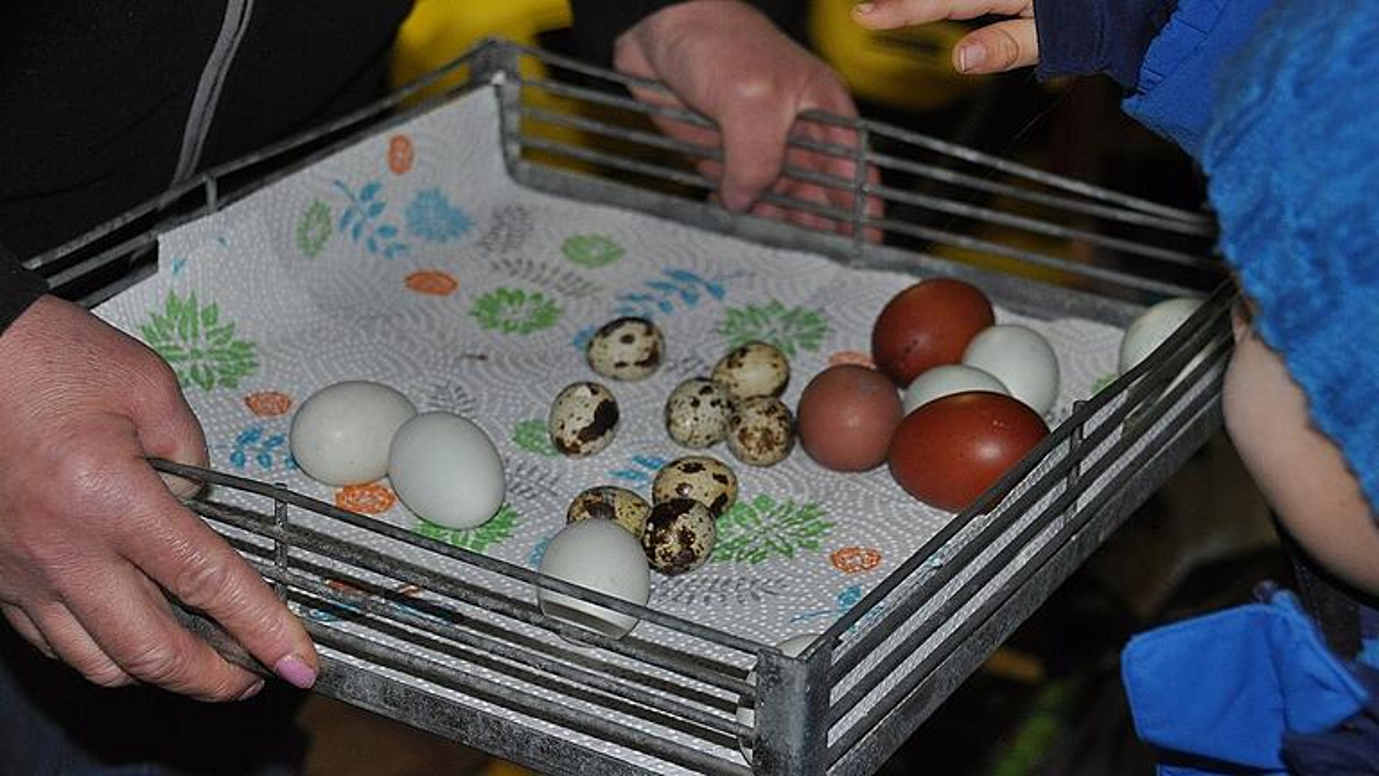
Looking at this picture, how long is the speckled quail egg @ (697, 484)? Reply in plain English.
It's about 2.9 cm long.
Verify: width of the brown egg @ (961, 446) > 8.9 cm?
No.
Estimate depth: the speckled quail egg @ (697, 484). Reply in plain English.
That's 107.1 cm.
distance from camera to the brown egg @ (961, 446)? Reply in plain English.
About 106.7 cm.
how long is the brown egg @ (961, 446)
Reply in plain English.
It's 5.6 cm long.
